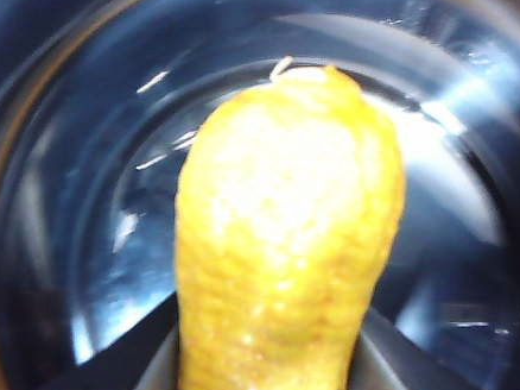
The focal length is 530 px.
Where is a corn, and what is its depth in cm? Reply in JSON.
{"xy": [284, 271], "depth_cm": 8.4}
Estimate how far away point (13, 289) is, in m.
0.155
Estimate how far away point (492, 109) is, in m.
0.158
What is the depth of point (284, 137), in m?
0.083
